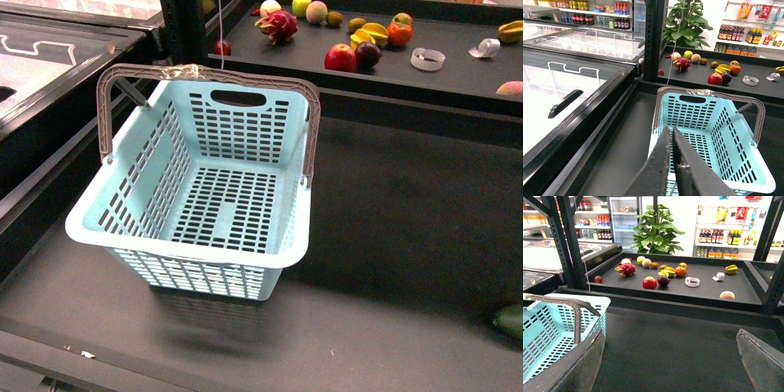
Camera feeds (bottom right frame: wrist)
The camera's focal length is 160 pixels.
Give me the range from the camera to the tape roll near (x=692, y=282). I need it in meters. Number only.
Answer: 1.113
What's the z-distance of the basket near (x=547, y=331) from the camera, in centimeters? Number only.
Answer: 64.2
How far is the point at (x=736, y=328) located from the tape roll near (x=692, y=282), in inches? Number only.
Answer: 18.2
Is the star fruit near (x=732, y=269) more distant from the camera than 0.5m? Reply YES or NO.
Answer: YES
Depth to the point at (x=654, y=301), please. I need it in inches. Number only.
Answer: 32.6
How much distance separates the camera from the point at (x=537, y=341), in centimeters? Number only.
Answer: 60.4
